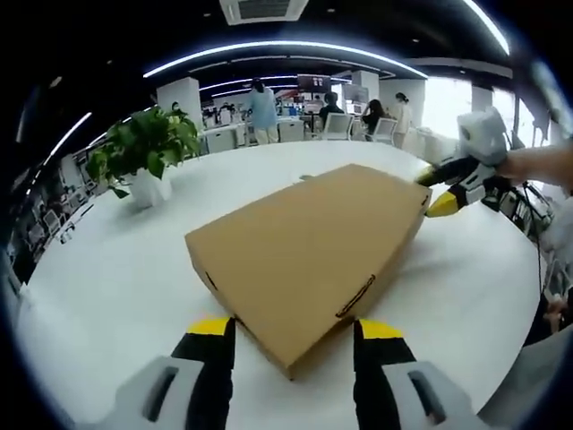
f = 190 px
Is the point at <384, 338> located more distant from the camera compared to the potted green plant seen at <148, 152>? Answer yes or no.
No

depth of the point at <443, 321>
Its depth is about 6.3 inches.

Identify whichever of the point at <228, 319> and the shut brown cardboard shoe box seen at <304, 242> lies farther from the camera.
The shut brown cardboard shoe box seen at <304, 242>, it's more distant.

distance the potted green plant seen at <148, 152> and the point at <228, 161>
Looks like 16.7 inches.

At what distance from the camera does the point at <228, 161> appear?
That's 28.2 inches.

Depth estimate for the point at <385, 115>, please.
The point at <385, 115> sits about 90.6 inches away.

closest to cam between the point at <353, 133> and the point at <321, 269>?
The closer one is the point at <321, 269>.

